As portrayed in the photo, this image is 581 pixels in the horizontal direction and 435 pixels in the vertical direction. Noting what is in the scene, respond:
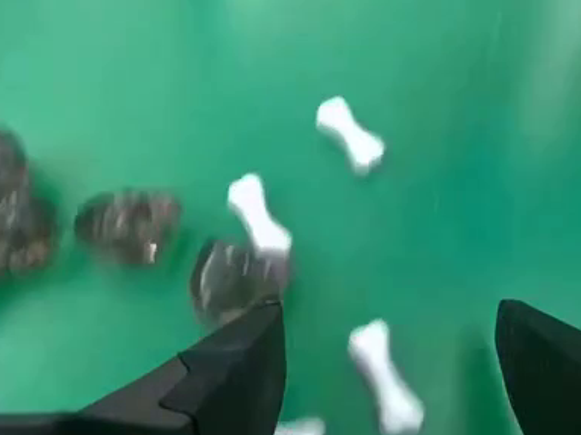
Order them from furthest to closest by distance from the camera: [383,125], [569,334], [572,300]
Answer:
[383,125] > [572,300] > [569,334]

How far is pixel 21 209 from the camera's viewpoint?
144 mm

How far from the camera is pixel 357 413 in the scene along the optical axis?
0.111 m

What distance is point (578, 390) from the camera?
6.8 centimetres

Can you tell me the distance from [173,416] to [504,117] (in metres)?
0.141

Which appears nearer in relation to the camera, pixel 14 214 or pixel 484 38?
pixel 14 214

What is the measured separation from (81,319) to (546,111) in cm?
15.5

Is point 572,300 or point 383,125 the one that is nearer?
point 572,300

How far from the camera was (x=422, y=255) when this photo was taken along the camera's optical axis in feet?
0.433

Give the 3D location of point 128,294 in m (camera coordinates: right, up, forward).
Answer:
(-0.042, -0.021, 0.135)

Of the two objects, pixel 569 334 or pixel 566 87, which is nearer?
pixel 569 334

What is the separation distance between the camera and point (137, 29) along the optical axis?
0.651 feet

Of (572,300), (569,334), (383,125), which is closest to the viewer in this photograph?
(569,334)

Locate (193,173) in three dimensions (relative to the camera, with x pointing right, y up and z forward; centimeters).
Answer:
(-2.9, 1.3, 15.6)

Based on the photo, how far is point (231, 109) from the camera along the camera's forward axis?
0.170 m

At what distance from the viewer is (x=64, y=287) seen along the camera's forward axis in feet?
0.453

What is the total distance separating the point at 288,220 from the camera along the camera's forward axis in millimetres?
143

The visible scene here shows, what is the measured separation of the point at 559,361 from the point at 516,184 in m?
0.081

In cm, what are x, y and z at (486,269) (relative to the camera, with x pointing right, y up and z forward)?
(5.3, -1.4, 12.8)

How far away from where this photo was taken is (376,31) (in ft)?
0.611

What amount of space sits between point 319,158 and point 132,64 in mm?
82

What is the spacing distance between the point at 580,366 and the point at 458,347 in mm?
50

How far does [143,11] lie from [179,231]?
107 mm
